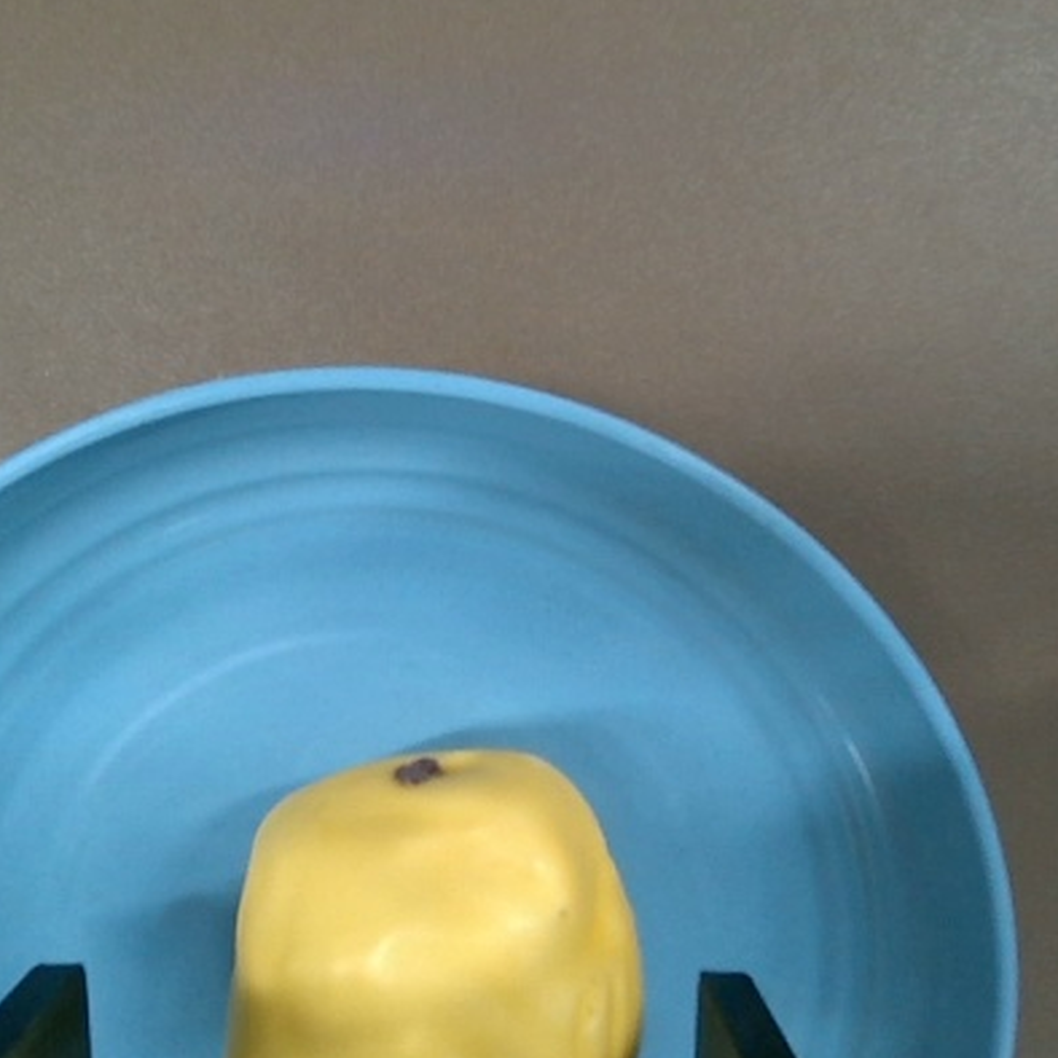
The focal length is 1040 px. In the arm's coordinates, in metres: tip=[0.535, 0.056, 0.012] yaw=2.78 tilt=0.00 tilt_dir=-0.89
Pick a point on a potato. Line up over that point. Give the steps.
Potato: pixel (436, 1002)
Spot straight below the gripper: (402, 994)
Error right in the image ≈ 0.006 m
Error up in the image ≈ 0.014 m
Image right, in the arm's axes = (cos(yaw), sin(yaw)) = (cos(2.78), sin(2.78)) = (-0.935, 0.354)
Image up, in the arm's axes = (-sin(yaw), cos(yaw)) = (-0.354, -0.935)
Move = error right × image right + error up × image up = 0.006 × (-0.935, 0.354) + 0.014 × (-0.354, -0.935) = (-0.011, -0.011) m
New position = tip + move = (0.535, 0.056) + (-0.011, -0.011) = (0.524, 0.045) m
Distance to move = √((-0.011)² + (-0.011)²) = 0.016 m
Already lined up (within 0.02 m)? 0.016 < 0.02, so yes
